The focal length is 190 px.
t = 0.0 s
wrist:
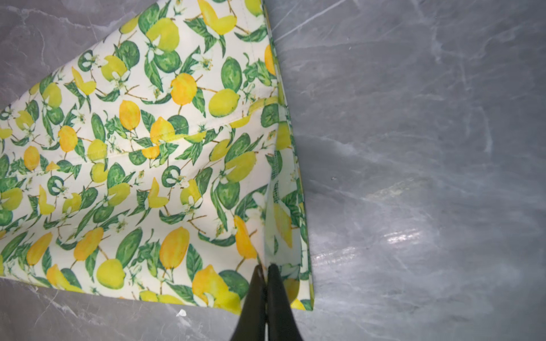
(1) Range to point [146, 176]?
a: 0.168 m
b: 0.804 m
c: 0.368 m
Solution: a
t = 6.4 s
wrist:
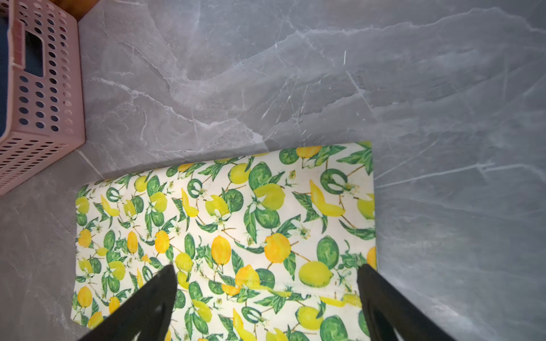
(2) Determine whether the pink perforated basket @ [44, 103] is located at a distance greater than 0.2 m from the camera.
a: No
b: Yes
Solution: b
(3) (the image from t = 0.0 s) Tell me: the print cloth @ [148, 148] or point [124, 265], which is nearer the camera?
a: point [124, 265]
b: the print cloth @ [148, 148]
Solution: a
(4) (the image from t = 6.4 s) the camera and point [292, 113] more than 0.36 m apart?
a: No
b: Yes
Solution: a
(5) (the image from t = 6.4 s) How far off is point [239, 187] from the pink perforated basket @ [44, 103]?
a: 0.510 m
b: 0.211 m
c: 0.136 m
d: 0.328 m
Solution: d
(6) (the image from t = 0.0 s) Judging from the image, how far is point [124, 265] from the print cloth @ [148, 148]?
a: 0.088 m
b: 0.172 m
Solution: a
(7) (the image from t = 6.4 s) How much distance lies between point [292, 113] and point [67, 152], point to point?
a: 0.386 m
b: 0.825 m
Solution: a
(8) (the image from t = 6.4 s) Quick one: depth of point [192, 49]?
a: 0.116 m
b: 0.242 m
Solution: b
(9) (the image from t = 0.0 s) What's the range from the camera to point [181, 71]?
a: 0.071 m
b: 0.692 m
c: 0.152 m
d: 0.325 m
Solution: c
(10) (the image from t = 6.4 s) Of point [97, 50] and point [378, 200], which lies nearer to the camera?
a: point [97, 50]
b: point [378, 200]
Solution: b
